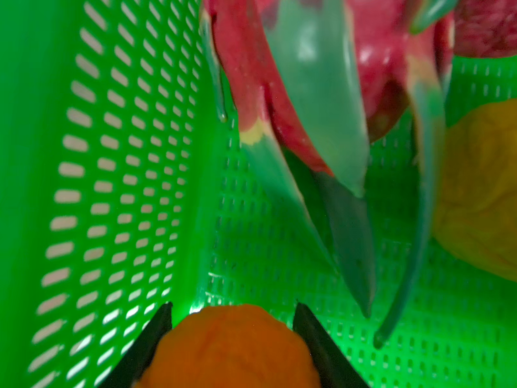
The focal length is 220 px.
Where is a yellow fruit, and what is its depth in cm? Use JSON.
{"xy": [491, 209], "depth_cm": 7.6}
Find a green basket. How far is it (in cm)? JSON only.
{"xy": [99, 210], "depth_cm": 7.9}
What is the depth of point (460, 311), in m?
0.124
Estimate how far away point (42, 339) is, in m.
0.066
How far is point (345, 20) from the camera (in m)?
0.051
